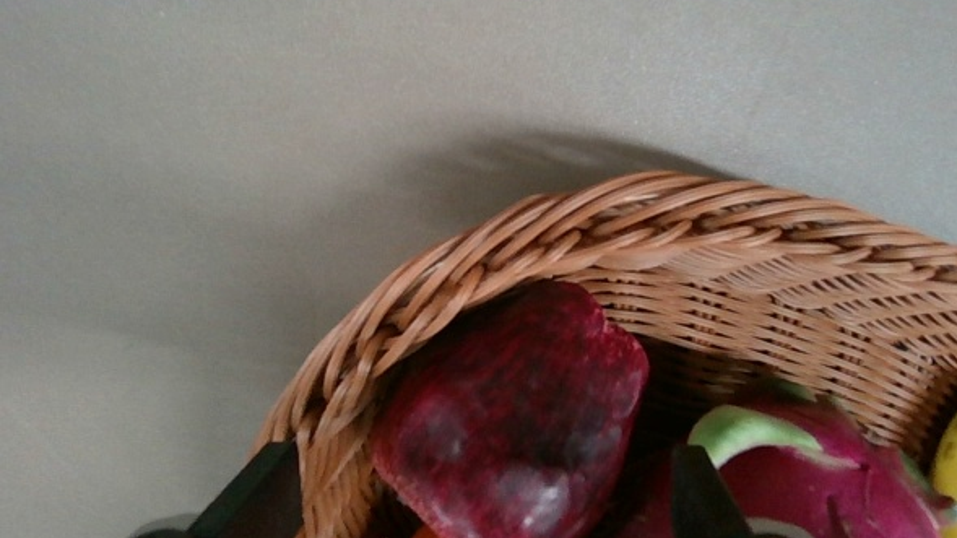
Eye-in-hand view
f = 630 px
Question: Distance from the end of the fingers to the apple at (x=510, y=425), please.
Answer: 2 cm.

